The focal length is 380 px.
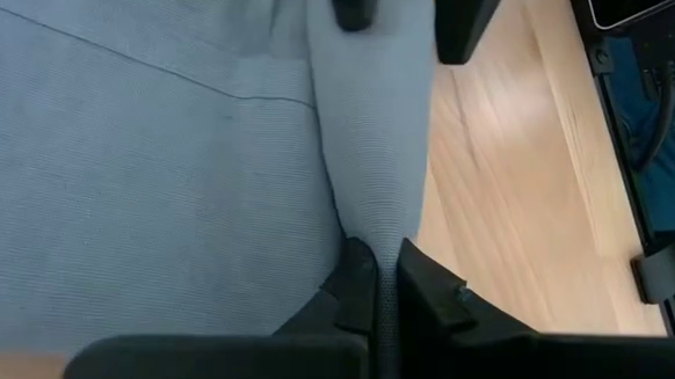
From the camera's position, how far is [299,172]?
11.7 centimetres

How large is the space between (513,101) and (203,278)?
156 mm

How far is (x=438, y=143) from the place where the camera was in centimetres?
15.0

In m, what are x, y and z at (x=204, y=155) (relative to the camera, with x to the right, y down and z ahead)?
(-0.037, -0.009, 0.105)

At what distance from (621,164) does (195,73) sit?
0.768 feet

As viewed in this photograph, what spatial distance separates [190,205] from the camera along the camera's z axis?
10.2cm

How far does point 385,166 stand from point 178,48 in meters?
0.068

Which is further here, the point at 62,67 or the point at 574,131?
the point at 574,131

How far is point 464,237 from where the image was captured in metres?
0.147

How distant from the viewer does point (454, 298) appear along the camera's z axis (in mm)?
69

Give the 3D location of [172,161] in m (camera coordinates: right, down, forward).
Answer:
(-0.044, -0.007, 0.101)

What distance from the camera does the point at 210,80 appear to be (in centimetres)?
11.0

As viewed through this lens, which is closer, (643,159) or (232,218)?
(232,218)

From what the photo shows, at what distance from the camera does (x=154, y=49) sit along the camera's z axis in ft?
0.342

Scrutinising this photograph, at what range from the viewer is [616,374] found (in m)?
0.034

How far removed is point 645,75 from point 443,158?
5.88 inches

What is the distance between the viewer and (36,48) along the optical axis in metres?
0.092

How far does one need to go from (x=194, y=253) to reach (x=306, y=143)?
4.7 centimetres

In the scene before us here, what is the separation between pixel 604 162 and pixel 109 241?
0.779 ft

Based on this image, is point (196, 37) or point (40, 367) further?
point (196, 37)

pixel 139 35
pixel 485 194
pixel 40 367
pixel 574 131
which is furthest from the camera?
pixel 574 131

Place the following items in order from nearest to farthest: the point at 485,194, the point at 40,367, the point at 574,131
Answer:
the point at 40,367 → the point at 485,194 → the point at 574,131

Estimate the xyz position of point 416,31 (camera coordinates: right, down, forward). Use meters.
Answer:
(0.026, -0.052, 0.124)
